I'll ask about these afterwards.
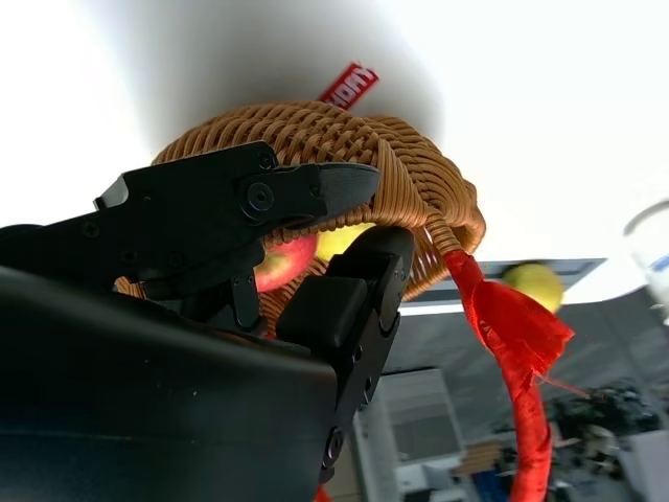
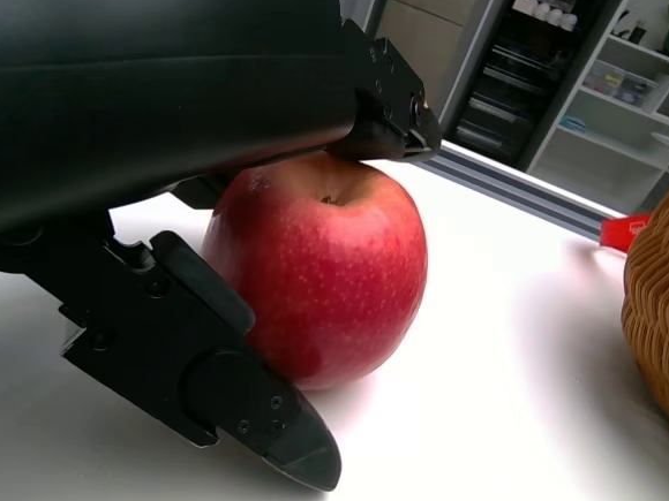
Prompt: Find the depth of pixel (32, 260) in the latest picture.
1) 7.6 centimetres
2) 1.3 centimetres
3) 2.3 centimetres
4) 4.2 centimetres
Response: 1

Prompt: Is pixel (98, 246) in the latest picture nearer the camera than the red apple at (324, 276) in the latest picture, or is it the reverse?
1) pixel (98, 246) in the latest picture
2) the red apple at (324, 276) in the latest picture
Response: 1

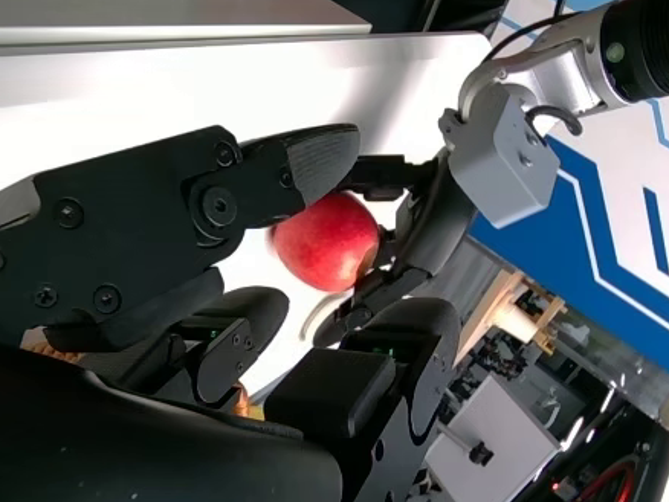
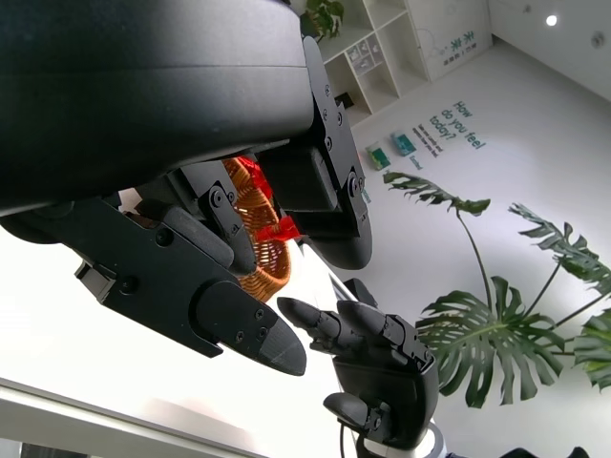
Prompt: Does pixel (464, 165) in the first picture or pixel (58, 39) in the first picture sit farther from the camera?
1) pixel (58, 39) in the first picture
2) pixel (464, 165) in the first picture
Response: 2

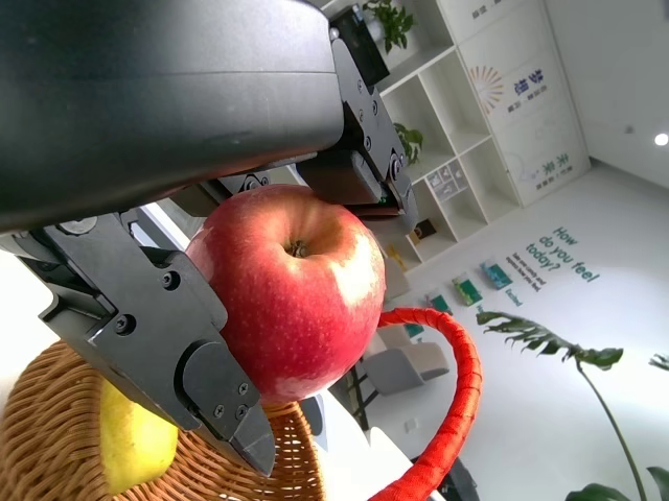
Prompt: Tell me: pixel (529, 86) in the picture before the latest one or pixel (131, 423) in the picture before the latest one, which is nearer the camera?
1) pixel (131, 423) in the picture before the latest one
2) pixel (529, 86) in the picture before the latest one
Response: 1

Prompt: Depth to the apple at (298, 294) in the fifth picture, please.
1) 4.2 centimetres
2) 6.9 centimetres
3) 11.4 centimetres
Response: 3

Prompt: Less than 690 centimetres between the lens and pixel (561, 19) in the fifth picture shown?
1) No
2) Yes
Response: 2

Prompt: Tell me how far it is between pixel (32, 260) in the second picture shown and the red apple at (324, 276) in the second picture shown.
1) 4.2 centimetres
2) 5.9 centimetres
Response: 2

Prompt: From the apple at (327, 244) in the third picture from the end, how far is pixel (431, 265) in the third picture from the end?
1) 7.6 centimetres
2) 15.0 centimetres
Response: 1

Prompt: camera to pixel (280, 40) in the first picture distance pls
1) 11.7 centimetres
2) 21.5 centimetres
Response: 2

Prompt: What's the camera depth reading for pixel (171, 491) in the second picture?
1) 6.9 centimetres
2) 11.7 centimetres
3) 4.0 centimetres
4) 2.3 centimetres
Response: 2

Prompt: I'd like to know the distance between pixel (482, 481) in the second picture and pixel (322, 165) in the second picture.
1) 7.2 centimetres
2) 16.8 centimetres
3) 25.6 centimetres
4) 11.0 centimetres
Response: 4

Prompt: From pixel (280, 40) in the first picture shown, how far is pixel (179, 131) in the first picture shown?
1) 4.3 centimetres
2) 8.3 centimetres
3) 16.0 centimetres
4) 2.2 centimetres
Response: 2

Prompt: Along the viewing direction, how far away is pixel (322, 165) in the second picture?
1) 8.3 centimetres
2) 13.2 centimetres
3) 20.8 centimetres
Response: 2

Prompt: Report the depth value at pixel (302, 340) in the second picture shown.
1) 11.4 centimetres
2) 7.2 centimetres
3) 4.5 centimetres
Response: 1

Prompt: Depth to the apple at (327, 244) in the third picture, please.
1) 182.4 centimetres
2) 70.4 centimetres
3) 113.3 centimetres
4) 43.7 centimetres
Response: 4

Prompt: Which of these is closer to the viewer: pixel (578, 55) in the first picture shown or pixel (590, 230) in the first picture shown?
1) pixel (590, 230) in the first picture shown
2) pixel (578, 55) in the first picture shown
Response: 2

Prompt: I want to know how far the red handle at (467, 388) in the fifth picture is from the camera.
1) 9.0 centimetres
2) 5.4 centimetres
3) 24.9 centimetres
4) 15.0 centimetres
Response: 4

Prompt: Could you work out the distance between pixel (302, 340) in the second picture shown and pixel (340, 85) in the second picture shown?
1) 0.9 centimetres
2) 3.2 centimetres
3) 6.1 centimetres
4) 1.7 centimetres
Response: 3

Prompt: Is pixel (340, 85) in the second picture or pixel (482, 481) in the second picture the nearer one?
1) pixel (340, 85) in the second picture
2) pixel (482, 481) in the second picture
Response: 1

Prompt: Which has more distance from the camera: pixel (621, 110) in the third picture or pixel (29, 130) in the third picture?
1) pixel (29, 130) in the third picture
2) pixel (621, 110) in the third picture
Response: 2

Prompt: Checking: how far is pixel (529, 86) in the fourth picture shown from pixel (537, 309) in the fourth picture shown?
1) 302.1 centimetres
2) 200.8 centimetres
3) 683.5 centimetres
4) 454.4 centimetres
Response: 2

